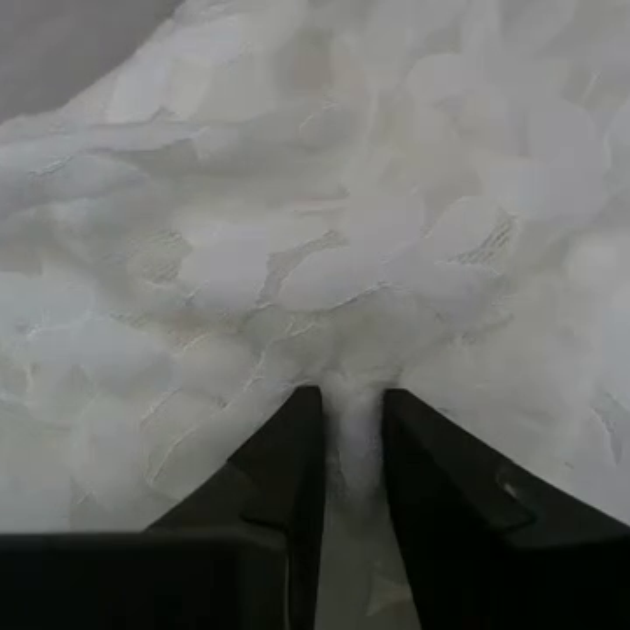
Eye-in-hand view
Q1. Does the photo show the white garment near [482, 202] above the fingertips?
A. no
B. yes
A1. B

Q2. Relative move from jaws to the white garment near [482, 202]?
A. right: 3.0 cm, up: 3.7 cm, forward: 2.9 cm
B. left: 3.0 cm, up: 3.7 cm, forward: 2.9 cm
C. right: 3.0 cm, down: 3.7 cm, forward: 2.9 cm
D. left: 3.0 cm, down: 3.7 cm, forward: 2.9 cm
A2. A

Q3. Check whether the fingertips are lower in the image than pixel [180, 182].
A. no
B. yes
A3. B

